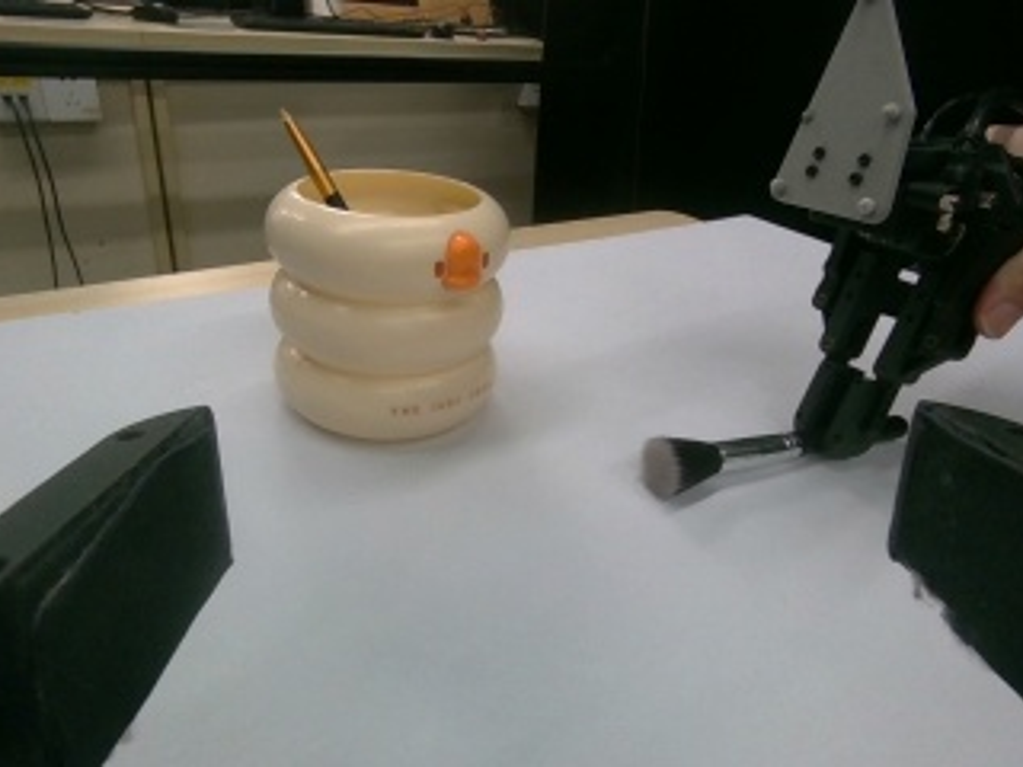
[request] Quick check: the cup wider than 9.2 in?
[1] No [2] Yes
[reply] [1] No
